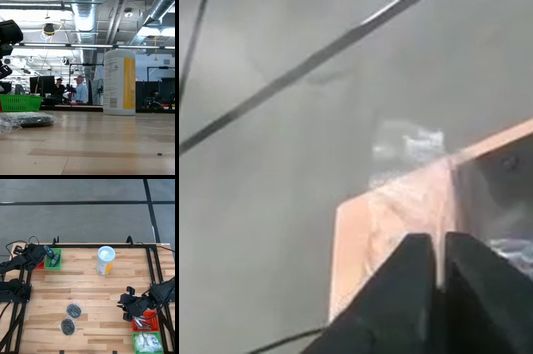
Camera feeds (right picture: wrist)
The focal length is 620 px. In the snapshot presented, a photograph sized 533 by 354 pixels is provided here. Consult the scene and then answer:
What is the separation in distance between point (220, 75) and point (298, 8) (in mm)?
545

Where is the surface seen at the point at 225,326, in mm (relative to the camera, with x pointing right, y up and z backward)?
(-411, -475, -2020)

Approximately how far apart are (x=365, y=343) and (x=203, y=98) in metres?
3.023

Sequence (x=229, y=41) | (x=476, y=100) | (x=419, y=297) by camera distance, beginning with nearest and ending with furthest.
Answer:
(x=419, y=297) < (x=476, y=100) < (x=229, y=41)

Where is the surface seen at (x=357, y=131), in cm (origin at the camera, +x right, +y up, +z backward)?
(0.9, 14.6, -195.7)

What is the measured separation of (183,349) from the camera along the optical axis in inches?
84.40

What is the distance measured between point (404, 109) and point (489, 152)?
156.6 cm

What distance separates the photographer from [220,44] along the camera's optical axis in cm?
310.8

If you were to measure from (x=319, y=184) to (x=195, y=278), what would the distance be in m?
0.658

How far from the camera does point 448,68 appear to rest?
176.8 centimetres

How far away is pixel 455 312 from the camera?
3.55 inches

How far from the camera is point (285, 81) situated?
244.6 cm

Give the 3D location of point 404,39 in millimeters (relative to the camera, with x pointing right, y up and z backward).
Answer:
(158, 447, -1989)

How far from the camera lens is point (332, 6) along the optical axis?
2.431 metres

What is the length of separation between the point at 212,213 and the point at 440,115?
43.03 inches

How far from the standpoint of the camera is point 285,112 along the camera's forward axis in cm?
234.1

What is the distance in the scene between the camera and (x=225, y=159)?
2.521 metres

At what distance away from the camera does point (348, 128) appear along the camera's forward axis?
6.554 ft

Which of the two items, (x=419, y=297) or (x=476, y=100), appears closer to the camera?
(x=419, y=297)

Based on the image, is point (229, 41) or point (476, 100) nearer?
point (476, 100)

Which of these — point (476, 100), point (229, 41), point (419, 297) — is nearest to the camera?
point (419, 297)

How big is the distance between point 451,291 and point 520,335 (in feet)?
0.076
